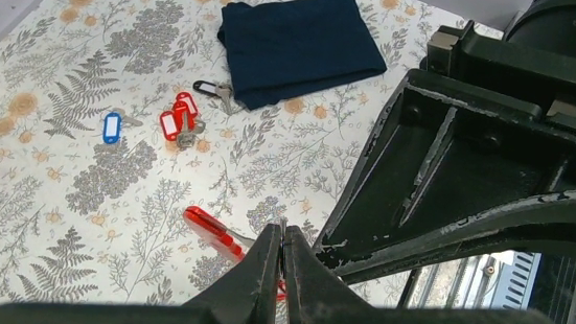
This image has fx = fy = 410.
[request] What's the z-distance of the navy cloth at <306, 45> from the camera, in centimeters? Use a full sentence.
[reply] In camera coordinates, the navy cloth at <306, 45> has a depth of 60.7 cm.
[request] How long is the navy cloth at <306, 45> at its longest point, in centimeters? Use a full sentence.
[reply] The longest visible dimension of the navy cloth at <306, 45> is 22.1 cm.
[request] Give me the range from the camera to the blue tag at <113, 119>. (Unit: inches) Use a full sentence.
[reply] The blue tag at <113, 119> sits 22.7 in from the camera.
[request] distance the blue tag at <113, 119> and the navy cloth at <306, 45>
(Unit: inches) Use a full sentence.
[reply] The distance of the blue tag at <113, 119> from the navy cloth at <306, 45> is about 11.9 in.
